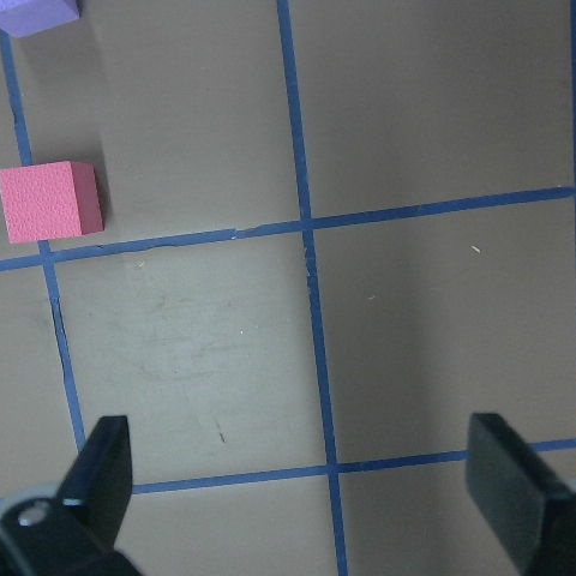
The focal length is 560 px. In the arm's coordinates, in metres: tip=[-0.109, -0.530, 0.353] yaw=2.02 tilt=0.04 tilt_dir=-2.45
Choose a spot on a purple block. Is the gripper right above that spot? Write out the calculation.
Purple block: at (34, 21)
Spot straight below the gripper: (284, 264)
Offset right in the picture: about -0.200 m
Offset up in the picture: about 0.205 m
Picture right, in the arm's axes = (cos(yaw), sin(yaw)) = (cos(2.02), sin(2.02)) = (-0.434, 0.901)
Picture up, in the arm's axes = (-sin(yaw), cos(yaw)) = (-0.901, -0.434)
Move = offset right * picture right + offset up * picture up = -0.200 * (-0.434, 0.901) + 0.205 * (-0.901, -0.434) = (-0.098, -0.269) m
Goal = tip + move = (-0.109, -0.530) + (-0.098, -0.269) = (-0.207, -0.799) m
Length of the move = sqrt((-0.098)^2 + (-0.269)^2) = 0.286 m
Lined up (within 0.02 m)? 0.286 >= 0.02, so no
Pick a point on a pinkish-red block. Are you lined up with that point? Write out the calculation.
Pinkish-red block: at (49, 198)
Spot straight below the gripper: (284, 264)
Offset right in the picture: about -0.184 m
Offset up in the picture: about 0.062 m
Picture right, in the arm's axes = (cos(yaw), sin(yaw)) = (cos(2.02), sin(2.02)) = (-0.434, 0.901)
Picture up, in the arm's axes = (-sin(yaw), cos(yaw)) = (-0.901, -0.434)
Move = offset right * picture right + offset up * picture up = -0.184 * (-0.434, 0.901) + 0.062 * (-0.901, -0.434) = (0.024, -0.193) m
Goal = tip + move = (-0.109, -0.530) + (0.024, -0.193) = (-0.085, -0.723) m
Length of the move = sqrt(0.024^2 + (-0.193)^2) = 0.194 m
Lined up (within 0.02 m)? 0.194 >= 0.02, so no
